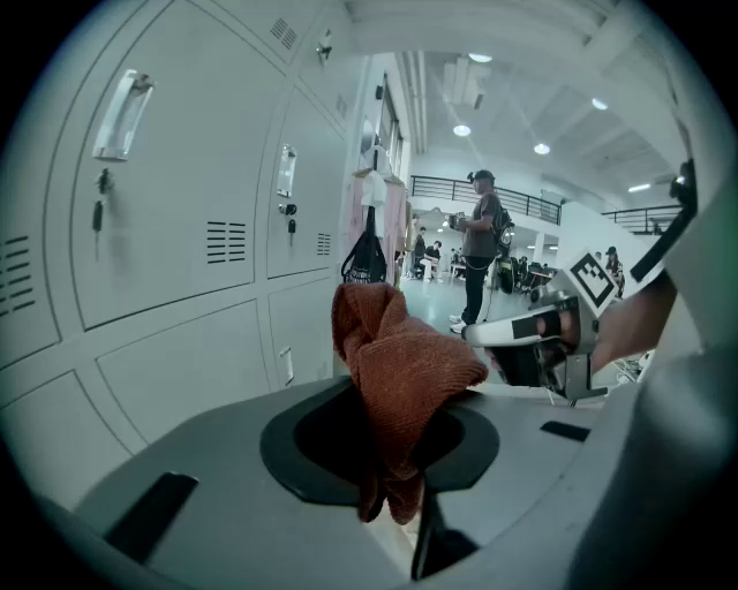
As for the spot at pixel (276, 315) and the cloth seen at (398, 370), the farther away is the spot at pixel (276, 315).
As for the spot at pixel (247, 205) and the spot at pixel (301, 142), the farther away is the spot at pixel (301, 142).
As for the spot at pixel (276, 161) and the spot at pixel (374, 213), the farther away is the spot at pixel (374, 213).
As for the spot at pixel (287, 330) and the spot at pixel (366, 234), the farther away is the spot at pixel (366, 234).
